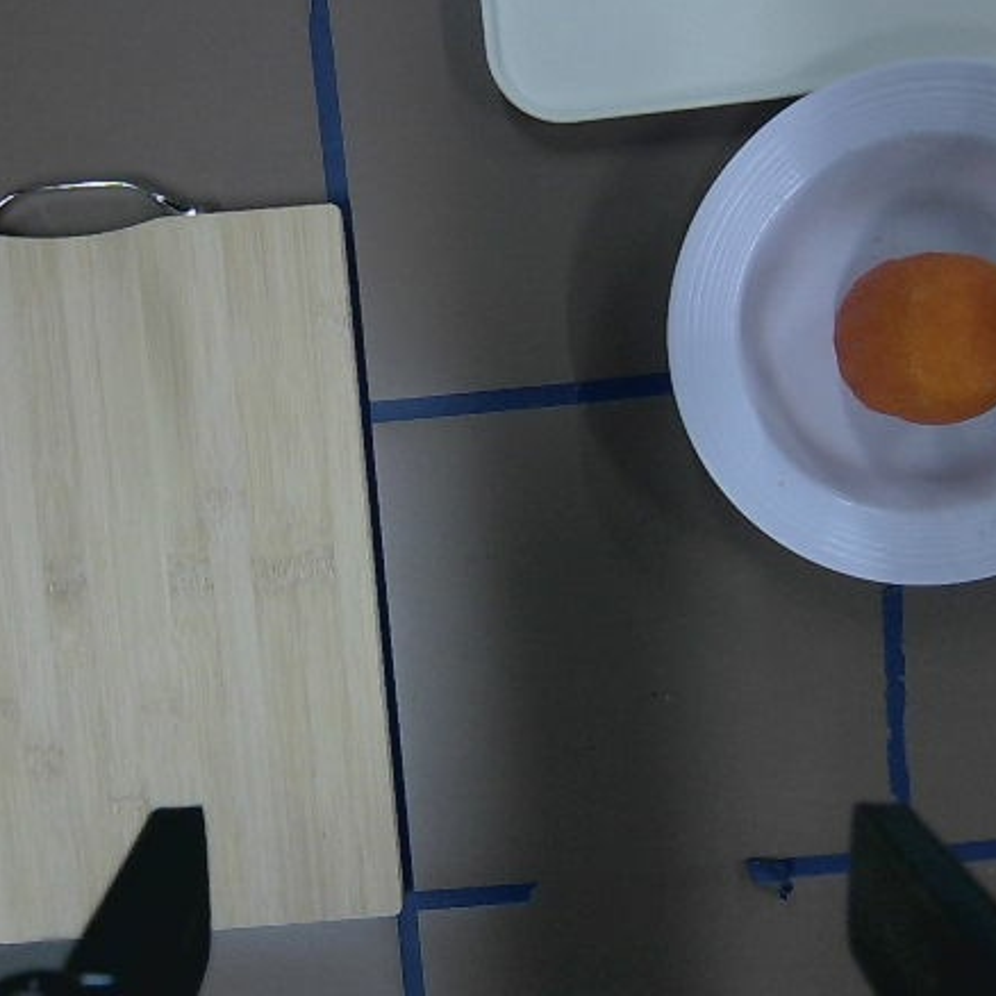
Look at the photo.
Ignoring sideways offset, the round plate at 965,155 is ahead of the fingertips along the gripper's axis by 31 cm.
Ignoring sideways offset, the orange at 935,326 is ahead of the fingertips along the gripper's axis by 26 cm.
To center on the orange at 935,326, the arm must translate right.
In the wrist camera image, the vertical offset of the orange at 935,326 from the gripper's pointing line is 8 cm up.
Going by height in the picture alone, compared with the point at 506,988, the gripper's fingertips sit higher.
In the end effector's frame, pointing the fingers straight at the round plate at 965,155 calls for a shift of 21 cm right and 15 cm up.
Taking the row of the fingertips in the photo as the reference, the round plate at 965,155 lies above it.
